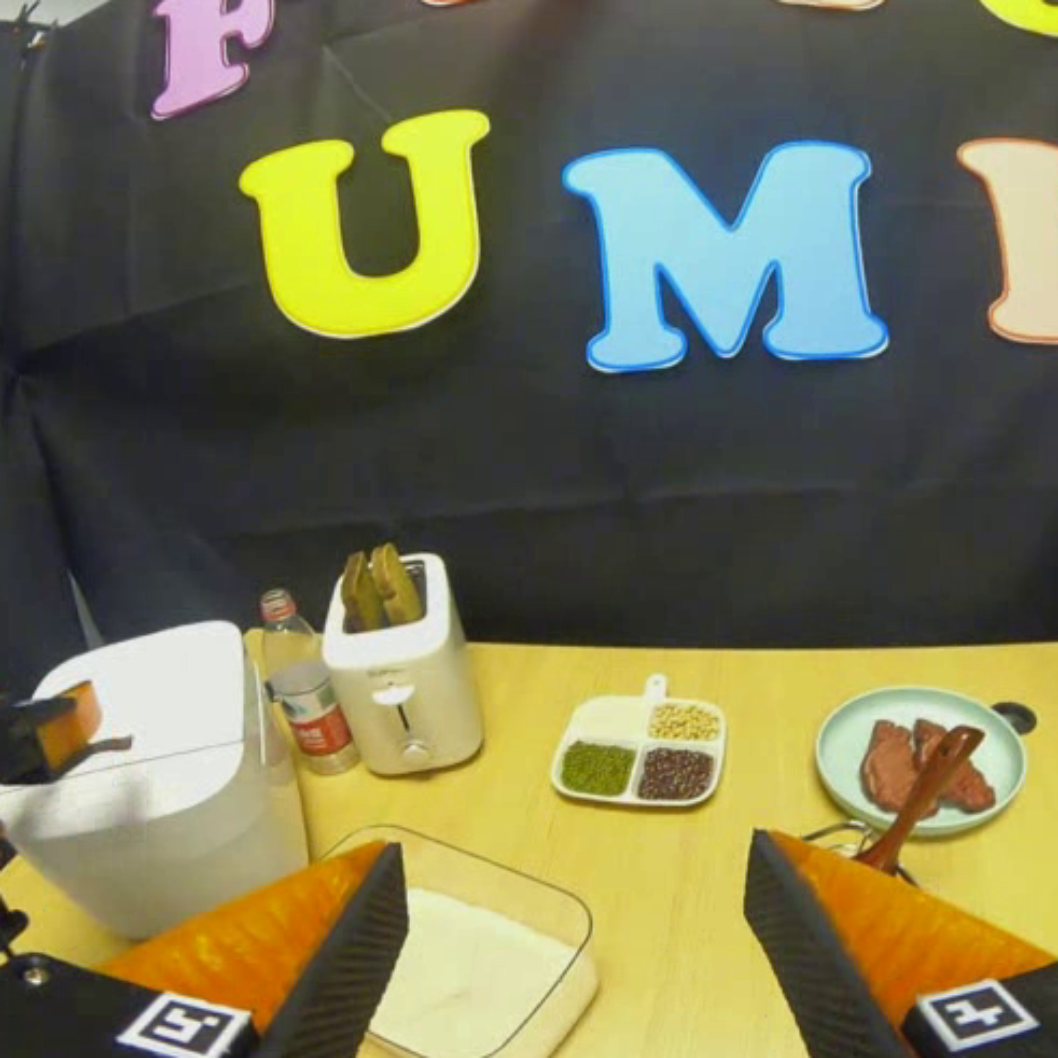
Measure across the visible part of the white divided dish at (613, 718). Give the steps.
Real size ≈ 15.2 cm
Edges: (566, 730), (722, 750)
Size in the image = √((722 - 566)² + (750 - 730)²) = 157 px
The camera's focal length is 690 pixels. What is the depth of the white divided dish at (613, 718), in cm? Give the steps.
Distance = focal length × real size / size in the image = 690 × 15.2 / 157 = 66.8 cm
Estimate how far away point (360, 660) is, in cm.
57.4
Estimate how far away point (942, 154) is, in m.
0.548
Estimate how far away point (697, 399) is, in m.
0.732
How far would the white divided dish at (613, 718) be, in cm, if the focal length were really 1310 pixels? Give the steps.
Distance = focal length × real size / size in the image = 1310 × 15.2 / 157 = 126.8 cm
